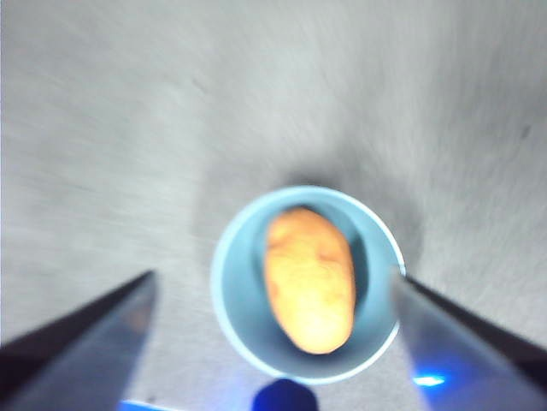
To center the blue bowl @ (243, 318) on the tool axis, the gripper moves 2.5 cm left and 9.3 cm down.
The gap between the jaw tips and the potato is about 10.5 cm.
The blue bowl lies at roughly 26.0 cm from the camera.
